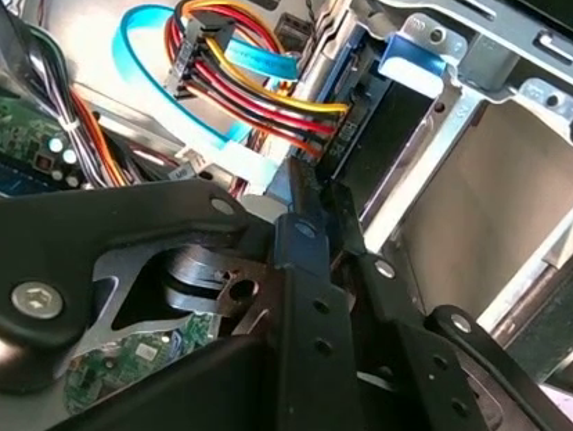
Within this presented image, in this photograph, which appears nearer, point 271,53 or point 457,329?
point 457,329

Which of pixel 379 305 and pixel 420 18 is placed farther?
pixel 420 18

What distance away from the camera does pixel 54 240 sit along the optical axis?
82 millimetres

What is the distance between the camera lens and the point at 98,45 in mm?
301

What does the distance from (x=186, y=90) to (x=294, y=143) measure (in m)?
0.034

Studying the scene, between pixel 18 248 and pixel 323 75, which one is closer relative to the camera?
pixel 18 248

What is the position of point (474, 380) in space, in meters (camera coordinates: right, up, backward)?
(0.037, -0.033, -0.108)

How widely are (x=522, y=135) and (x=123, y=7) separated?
0.688ft

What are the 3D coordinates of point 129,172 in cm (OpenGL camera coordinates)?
(-7.5, 2.0, -25.9)

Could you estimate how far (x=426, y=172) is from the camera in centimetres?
16.0

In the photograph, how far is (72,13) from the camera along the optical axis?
0.294 m

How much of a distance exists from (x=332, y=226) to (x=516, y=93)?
6.1 centimetres

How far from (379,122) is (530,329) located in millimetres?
74

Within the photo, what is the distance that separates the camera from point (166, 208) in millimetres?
104

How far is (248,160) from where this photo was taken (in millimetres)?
167

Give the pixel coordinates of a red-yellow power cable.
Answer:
[269,99]

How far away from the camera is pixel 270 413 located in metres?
0.070

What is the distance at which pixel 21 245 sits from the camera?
0.078 m
